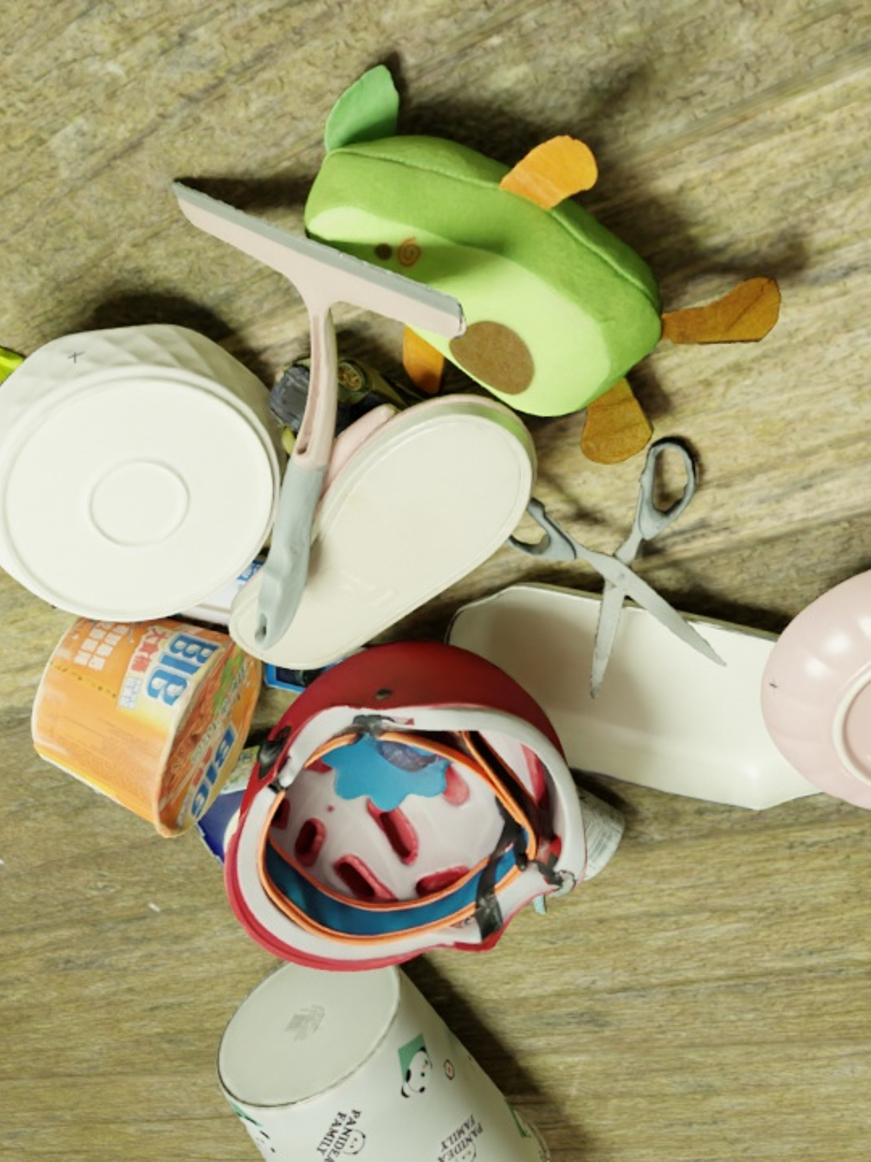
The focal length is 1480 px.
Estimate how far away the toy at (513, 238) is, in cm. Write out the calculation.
Endpoints: (323, 133), (776, 322)
Physical size: about 25.5 cm
Size in the image = sqrt((776 - 323)^2 + (322 - 133)^2) = 491 px
Depth = focal length * physical size / size in the image = 1480 * 25.5 / 491 = 76.9 cm
